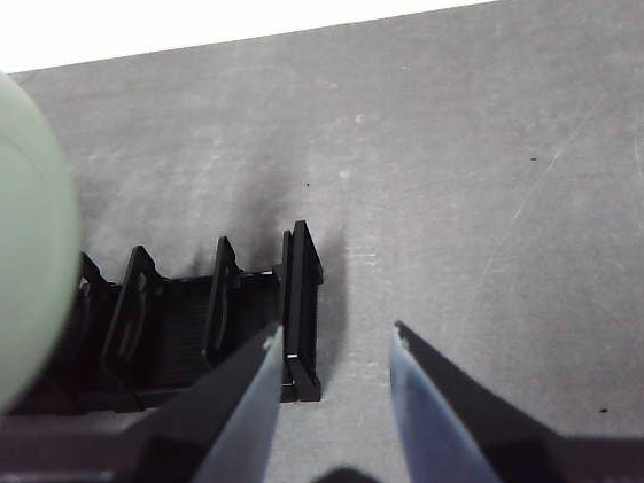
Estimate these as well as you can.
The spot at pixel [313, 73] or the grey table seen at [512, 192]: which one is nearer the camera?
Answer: The grey table seen at [512, 192].
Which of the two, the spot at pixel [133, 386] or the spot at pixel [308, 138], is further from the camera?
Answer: The spot at pixel [308, 138].
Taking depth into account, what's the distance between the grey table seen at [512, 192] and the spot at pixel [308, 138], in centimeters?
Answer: ~22.9cm.
